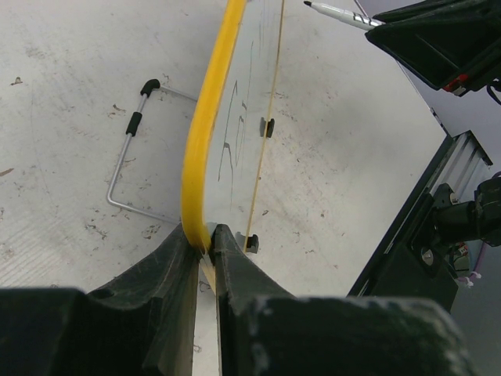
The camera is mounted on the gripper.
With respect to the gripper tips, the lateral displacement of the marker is 122 mm to the right.
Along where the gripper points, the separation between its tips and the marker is 223 mm.
